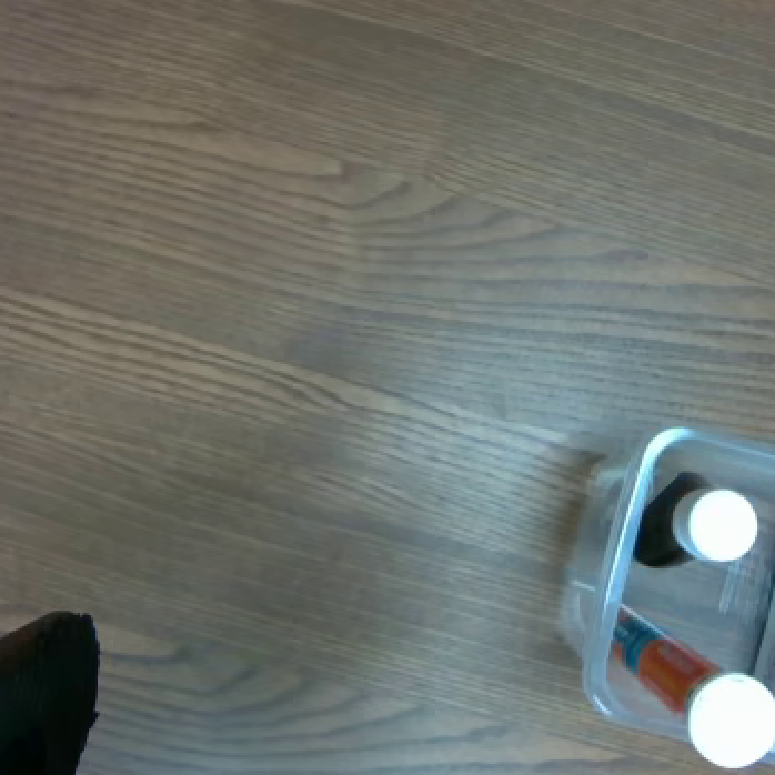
Could you estimate how far the white cap located at [713, 518] is from the camera? Use a full sentence.
Answer:
The camera's distance to the white cap located at [713, 518] comes out to 29.8 centimetres.
Straight-line distance, gripper fingertips to the container located at [725, 607]? Use a full sentence.
Answer:
The gap from the gripper tips to the container located at [725, 607] is around 36.8 centimetres.
Give the lateral move that would center the gripper on the white cap located at [713, 518]. Use a full sentence.
Answer:
In the left-right direction, the white cap located at [713, 518] is displaced from the claw by 11.4 centimetres right.
